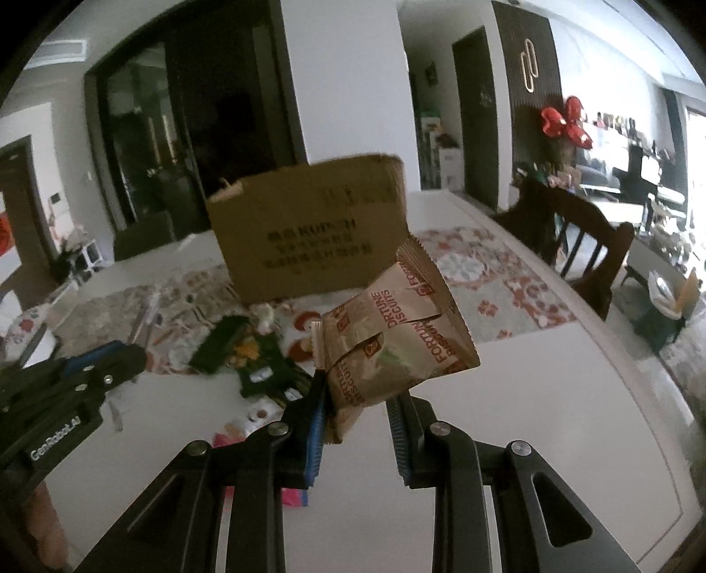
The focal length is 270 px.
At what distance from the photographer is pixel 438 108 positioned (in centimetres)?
339.6

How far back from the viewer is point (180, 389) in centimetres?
24.1

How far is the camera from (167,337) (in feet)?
1.069

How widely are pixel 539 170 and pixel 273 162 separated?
88.37 inches

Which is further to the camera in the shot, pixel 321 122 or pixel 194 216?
pixel 194 216

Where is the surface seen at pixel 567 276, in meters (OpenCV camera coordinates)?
(0.455, -0.029, 0.452)

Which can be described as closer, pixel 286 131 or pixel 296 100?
pixel 296 100

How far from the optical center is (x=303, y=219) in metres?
0.294

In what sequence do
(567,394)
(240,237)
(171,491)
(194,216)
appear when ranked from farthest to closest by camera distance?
(194,216), (240,237), (567,394), (171,491)

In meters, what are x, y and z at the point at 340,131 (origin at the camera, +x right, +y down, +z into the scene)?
(-0.069, -0.823, 1.279)

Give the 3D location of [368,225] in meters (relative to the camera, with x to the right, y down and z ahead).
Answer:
(0.017, -0.069, 0.303)

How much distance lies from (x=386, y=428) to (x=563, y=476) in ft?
0.476

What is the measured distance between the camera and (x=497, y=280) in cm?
32.2

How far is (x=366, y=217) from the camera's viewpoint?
0.977 feet

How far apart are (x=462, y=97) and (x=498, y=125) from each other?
0.985 m

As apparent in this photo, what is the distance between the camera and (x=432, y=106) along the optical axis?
11.319 feet

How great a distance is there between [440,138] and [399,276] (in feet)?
12.941

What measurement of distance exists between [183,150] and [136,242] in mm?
910

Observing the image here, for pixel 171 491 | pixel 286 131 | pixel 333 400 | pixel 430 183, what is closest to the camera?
pixel 171 491

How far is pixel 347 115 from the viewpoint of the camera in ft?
4.048

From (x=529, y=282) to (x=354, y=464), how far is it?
303mm

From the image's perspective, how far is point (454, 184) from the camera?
330.8cm

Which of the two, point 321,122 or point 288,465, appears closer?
point 288,465
